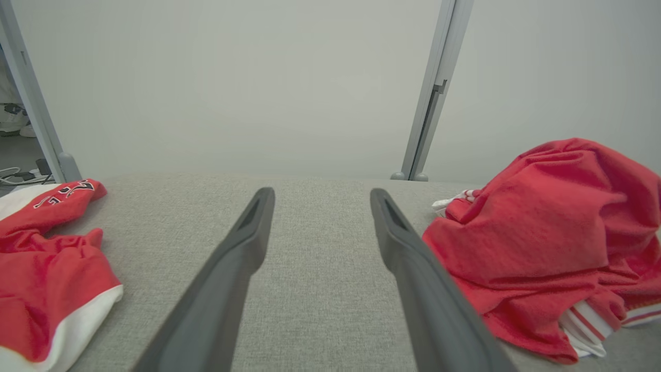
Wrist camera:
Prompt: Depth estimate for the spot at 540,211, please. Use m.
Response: Close to 0.171 m.

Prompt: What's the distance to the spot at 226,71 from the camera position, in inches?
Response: It's about 24.0 in away.

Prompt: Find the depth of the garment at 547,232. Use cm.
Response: I'd estimate 16.9 cm.

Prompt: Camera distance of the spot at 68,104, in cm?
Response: 63.2 cm or so.

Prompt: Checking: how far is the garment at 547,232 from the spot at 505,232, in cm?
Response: My estimate is 2.5 cm.

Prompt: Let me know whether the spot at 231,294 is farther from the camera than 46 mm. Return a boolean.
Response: true

